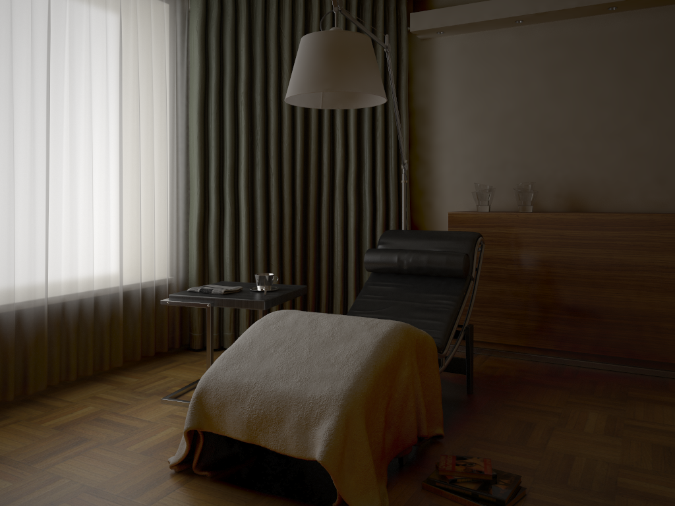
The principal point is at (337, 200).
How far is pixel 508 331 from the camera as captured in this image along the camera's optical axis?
3.59m

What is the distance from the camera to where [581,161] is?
12.5 ft

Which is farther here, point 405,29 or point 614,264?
point 405,29

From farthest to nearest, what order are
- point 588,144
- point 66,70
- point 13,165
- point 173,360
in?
point 588,144 > point 173,360 > point 66,70 > point 13,165

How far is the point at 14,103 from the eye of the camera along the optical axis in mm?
2760

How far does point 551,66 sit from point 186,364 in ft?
9.87

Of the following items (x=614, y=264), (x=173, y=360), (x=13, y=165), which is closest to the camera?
(x=13, y=165)

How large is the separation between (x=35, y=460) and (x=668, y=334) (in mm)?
3111

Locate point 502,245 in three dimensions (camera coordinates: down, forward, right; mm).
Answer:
(277, 3604, 1022)

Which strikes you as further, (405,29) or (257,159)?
(405,29)

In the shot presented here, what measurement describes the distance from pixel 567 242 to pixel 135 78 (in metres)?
2.71

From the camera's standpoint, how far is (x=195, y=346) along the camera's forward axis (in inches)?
147

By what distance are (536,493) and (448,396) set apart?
958mm

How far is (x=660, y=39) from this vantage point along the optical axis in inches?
141

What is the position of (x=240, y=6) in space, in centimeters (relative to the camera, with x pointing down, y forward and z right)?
(-126, 379, -63)

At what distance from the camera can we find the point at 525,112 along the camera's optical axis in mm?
3968

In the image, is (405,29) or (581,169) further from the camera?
(405,29)

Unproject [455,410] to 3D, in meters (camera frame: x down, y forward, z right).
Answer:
(0.97, 2.69, 0.54)

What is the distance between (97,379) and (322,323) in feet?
5.38

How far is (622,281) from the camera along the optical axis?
10.8 feet

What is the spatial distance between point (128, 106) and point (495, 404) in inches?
100

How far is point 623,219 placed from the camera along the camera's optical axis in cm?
328

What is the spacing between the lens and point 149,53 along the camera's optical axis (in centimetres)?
350
